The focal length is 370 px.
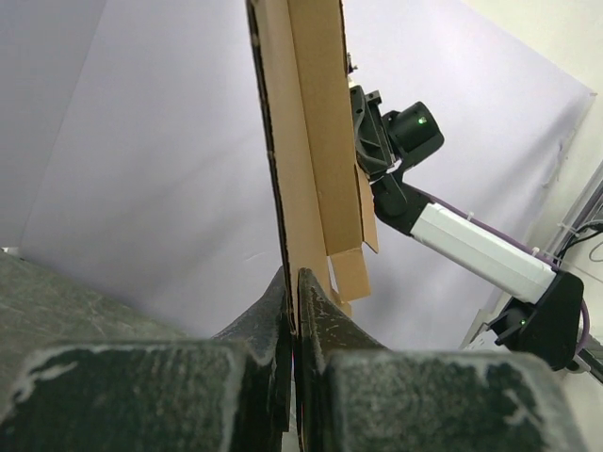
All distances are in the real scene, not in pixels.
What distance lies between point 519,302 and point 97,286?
0.794m

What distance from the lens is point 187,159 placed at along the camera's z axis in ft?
2.464

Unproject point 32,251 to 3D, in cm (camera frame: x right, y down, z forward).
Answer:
(-57.2, 5.0, 77.8)

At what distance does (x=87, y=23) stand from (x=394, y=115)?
600mm

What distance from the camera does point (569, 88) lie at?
2.553ft

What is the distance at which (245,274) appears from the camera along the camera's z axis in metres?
0.797

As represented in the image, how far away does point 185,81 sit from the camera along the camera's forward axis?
72.5 centimetres

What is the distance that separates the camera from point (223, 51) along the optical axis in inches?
28.22

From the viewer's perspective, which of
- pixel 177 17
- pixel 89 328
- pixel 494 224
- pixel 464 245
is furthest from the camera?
pixel 494 224

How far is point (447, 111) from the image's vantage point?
0.771 m

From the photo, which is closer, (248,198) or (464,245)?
(464,245)

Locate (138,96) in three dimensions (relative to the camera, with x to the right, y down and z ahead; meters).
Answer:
(-0.323, -0.263, 0.728)

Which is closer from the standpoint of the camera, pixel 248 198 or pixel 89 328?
pixel 89 328

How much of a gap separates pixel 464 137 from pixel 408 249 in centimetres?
26.6

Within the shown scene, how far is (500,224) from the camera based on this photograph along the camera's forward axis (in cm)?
82.4

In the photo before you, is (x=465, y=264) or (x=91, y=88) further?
(x=91, y=88)

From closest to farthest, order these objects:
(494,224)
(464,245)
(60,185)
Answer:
(464,245) < (60,185) < (494,224)

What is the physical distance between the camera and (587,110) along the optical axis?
78.9 centimetres

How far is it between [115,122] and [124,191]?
0.454 ft

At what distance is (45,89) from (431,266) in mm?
827

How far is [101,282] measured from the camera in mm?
792

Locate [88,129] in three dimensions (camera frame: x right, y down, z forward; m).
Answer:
(-0.429, -0.200, 0.737)

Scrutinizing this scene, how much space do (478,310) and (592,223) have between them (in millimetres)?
282
